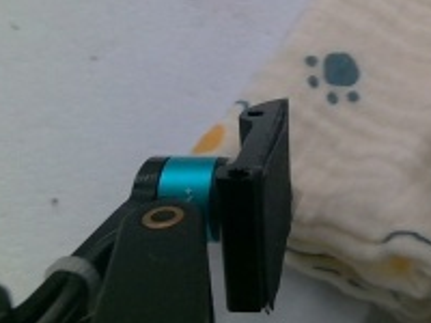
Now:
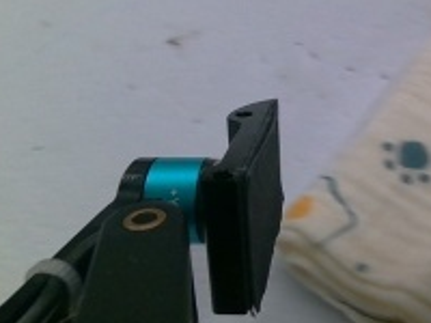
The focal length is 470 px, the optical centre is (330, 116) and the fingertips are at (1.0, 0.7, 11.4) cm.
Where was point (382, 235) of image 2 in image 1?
[304, 166]
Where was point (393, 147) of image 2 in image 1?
[316, 61]
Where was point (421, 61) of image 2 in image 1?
out of view
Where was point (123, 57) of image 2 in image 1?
out of view
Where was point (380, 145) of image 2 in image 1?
[302, 59]
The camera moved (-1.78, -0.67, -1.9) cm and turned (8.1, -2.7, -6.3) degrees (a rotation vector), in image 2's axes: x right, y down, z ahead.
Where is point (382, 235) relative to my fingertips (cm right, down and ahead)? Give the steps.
Match in image 1: (304, 166)
Lens distortion: small
Corrected for the turn = (304, 166) rotated by (-8.1, 2.7, 6.3) degrees = (317, 232)
Parallax in x = 317 - 382 = -65 px
Pixels from centre = 317 - 330 = -13 px
Depth = (focal length * move right - pixels from centre * move ahead) / parallax = (470 * (-1.78) - (-13) * (-1.9)) / (-65) = (-836.6 - 24.7) / (-65) = -861.3 / (-65) = 13.3 cm
Right of the camera = (x - centre x) * depth / focal length = (382 - 330) * 13.3 / 470 = 1.5 cm
Down from the camera = (y - centre y) * depth / focal length = (235 - 116) * 13.3 / 470 = 3.4 cm
Offset = (right, down, depth) - fingertips = (1.5, 3.4, 13.3) - (1.0, 0.7, 11.4) = (0.5, 2.7, 1.9) cm
Would the fingertips close on that exact spot? no
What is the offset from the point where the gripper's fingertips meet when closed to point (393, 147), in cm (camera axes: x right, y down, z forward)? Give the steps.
Match in image 1: (316, 61)
Lens distortion: small
Corrected for the turn = (316, 61) rotated by (-8.1, 2.7, 6.3) degrees = (341, 128)
Parallax in x = 341 - 393 = -52 px
Pixels from centre = 341 - 330 = 11 px
Depth = (focal length * move right - pixels from centre * move ahead) / parallax = (470 * (-1.78) - 11 * (-1.9)) / (-52) = (-836.6 - (-20.9)) / (-52) = -815.7 / (-52) = 15.7 cm
Right of the camera = (x - centre x) * depth / focal length = (393 - 330) * 15.7 / 470 = 2.1 cm
Down from the camera = (y - centre y) * depth / focal length = (147 - 116) * 15.7 / 470 = 1.0 cm
Offset = (right, down, depth) - fingertips = (2.1, 1.0, 15.7) - (1.0, 0.7, 11.4) = (1.1, 0.3, 4.3) cm
Would the fingertips close on that exact spot? no
